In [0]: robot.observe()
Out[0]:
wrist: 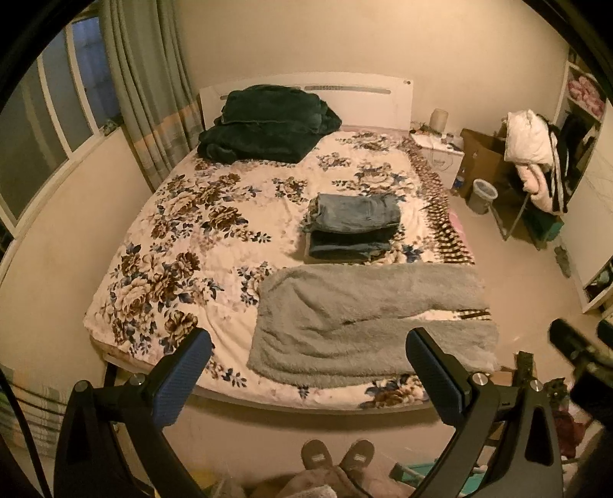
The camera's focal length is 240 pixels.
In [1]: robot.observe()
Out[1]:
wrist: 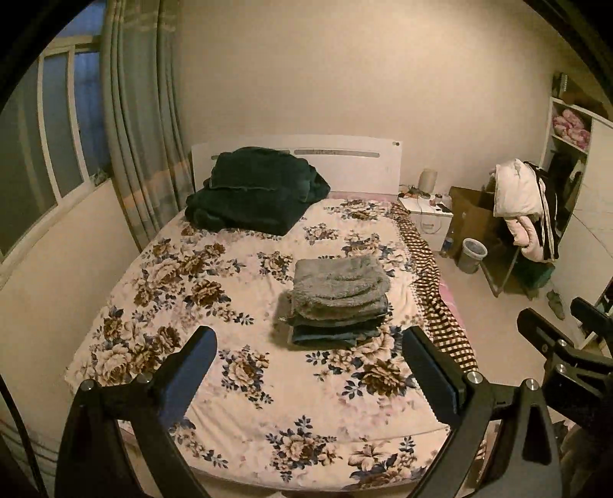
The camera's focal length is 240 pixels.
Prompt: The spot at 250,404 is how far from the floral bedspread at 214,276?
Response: 69.2 centimetres

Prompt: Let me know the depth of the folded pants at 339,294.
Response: 70.8 centimetres

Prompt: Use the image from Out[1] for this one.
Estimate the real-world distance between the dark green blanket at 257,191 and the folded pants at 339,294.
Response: 110.1 centimetres

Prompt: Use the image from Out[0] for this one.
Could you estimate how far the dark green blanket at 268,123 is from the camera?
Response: 142.6 centimetres

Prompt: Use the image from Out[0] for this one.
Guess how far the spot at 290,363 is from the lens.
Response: 68.6 centimetres

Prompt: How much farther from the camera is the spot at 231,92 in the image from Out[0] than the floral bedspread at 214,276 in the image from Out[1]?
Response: 31.0 centimetres

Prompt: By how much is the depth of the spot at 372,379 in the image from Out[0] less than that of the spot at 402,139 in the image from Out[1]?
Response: 113.2 centimetres

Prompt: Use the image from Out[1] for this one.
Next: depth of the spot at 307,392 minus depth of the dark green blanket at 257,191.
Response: -84.4 centimetres

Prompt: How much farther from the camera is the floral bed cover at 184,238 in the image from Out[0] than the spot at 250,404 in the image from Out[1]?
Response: 37.9 centimetres

